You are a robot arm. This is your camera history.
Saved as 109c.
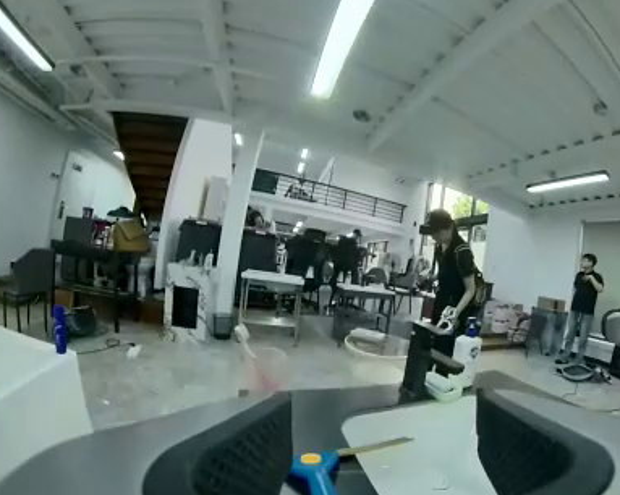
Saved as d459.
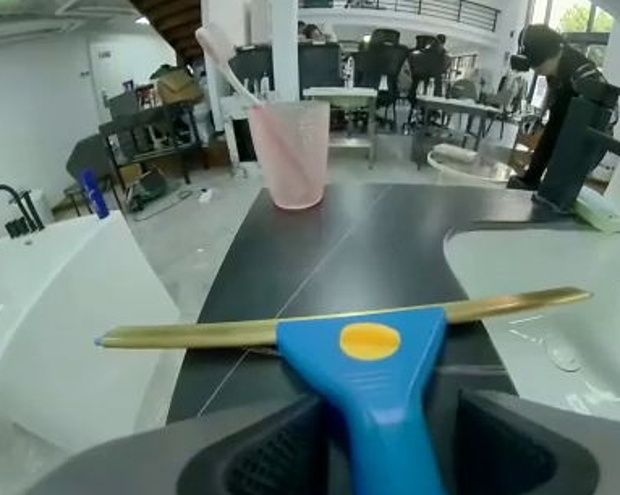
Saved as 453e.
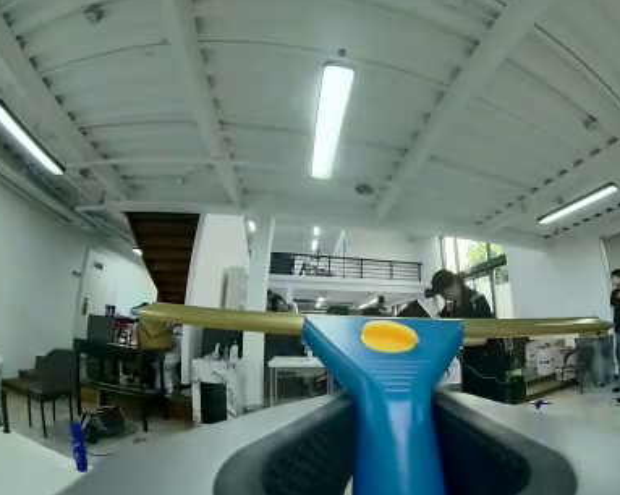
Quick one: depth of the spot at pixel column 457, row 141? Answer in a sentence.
The photo places the spot at pixel column 457, row 141 at a depth of 2.23 m.
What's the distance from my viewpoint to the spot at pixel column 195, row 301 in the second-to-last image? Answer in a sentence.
The spot at pixel column 195, row 301 in the second-to-last image sits 1.47 m from the camera.
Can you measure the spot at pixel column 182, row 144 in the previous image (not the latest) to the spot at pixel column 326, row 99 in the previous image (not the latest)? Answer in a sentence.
As the crow flies, the spot at pixel column 182, row 144 in the previous image (not the latest) to the spot at pixel column 326, row 99 in the previous image (not the latest) is 2.02 m.
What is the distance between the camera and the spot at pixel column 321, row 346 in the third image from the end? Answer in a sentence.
The spot at pixel column 321, row 346 in the third image from the end sits 3.20 m from the camera.
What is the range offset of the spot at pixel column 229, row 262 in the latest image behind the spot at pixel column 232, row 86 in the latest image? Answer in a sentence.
The spot at pixel column 229, row 262 in the latest image is farther from the camera than the spot at pixel column 232, row 86 in the latest image by 3.10 m.
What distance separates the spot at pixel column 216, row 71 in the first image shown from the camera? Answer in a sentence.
From where the picture was taken, the spot at pixel column 216, row 71 in the first image shown is about 2.53 m away.
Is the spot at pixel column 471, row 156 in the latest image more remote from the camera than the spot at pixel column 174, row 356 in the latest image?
No
